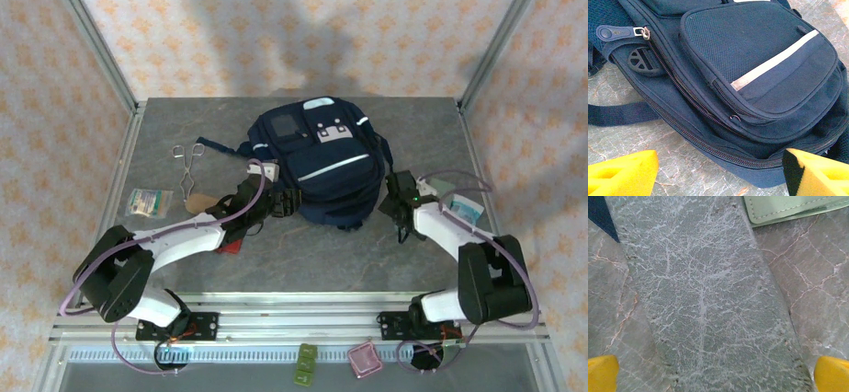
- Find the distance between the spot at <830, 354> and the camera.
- The camera is separated from the spot at <830, 354> by 12.5 cm.
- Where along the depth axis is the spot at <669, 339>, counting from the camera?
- Relative to the camera, the spot at <669, 339> sits at a depth of 9.7 cm.
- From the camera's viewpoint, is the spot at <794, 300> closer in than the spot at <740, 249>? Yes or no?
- no
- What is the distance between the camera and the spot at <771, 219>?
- The depth at the spot at <771, 219> is 11.9 cm.
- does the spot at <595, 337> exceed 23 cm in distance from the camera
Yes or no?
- no
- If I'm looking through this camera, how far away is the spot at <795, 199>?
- The estimated depth of the spot at <795, 199> from the camera is 11.6 cm.
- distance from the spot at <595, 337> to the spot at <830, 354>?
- A straight line from the spot at <595, 337> to the spot at <830, 354> would be 15.5 cm long.
